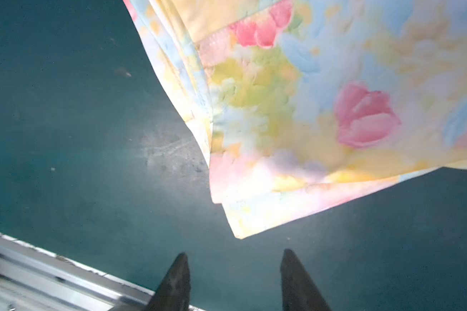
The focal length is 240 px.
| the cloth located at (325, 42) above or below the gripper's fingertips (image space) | above |
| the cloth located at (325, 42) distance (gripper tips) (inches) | 4.7 |
